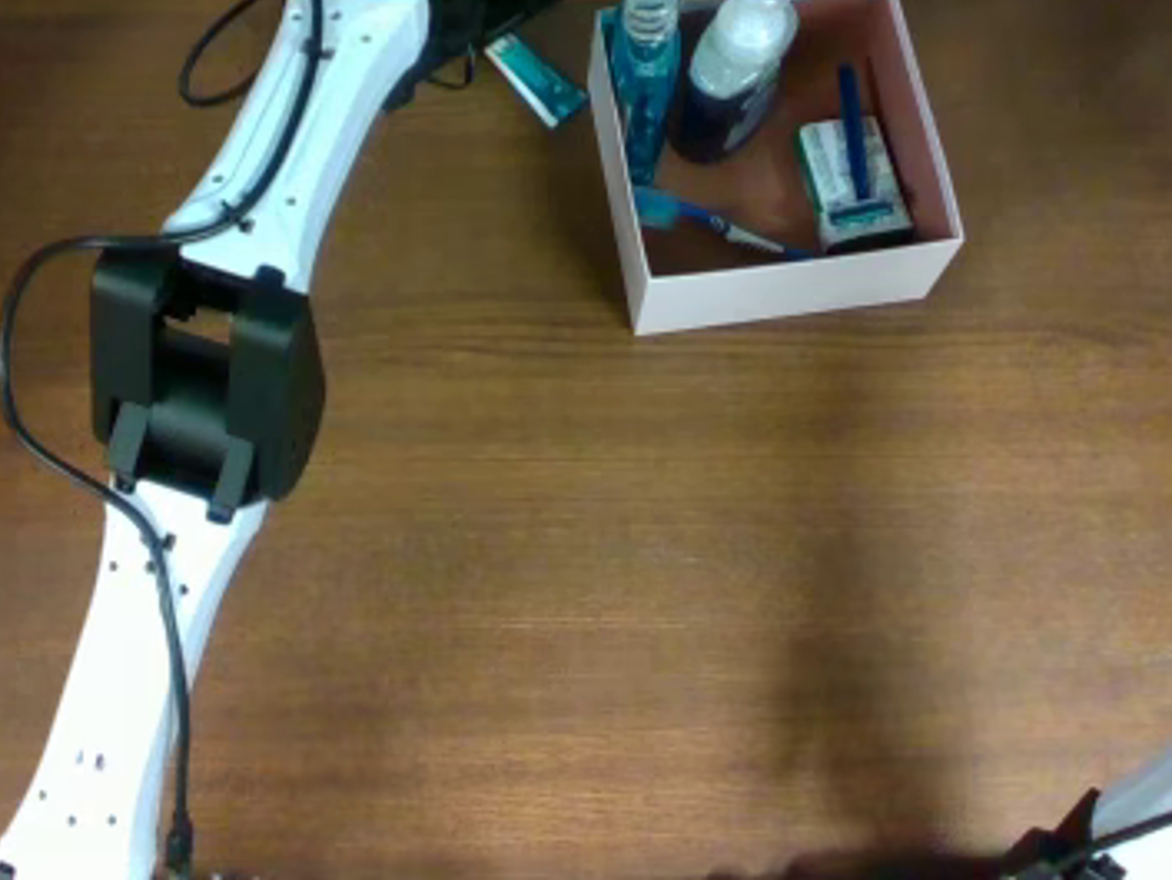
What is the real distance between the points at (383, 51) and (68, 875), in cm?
39.6
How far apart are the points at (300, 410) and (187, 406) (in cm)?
5.0
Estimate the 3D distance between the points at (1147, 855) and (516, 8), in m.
0.549
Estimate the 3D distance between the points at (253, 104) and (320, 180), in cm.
4.7
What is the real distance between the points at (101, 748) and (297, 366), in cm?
19.9
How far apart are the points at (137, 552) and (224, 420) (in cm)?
7.2
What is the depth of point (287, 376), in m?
0.629
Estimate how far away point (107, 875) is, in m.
0.672
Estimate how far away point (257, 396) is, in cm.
64.1
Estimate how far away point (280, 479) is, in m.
0.667
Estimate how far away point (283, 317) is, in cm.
62.1
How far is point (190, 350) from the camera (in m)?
0.683
